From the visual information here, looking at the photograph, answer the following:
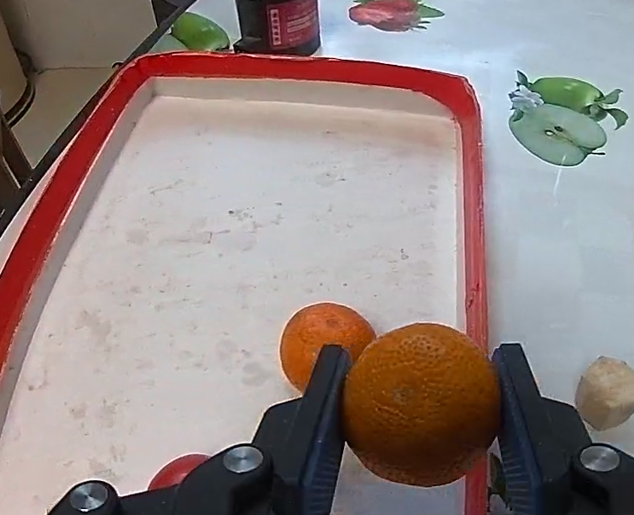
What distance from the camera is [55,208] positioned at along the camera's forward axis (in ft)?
0.796

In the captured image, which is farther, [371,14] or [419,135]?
[371,14]

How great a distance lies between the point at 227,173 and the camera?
273 millimetres

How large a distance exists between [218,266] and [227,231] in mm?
20

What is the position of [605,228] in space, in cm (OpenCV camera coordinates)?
(14.4, -1.3, 23.7)

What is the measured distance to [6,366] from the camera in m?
0.205

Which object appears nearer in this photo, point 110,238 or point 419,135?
point 110,238

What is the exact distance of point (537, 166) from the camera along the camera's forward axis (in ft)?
0.879

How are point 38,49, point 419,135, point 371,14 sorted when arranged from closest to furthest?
point 419,135 < point 371,14 < point 38,49

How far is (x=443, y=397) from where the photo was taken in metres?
0.100

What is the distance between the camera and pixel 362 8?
39.3cm

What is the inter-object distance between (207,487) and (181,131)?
0.250 meters

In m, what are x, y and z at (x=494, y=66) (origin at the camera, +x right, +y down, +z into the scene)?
(0.119, -0.132, 0.329)

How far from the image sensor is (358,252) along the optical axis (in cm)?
23.9

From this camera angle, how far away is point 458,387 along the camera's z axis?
0.101 metres

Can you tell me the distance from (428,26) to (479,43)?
0.142ft

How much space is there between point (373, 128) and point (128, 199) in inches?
5.54

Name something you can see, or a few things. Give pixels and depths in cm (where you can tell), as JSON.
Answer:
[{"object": "red fruit", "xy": [177, 471]}, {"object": "red-rimmed white tray", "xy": [472, 194], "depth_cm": 22.8}]
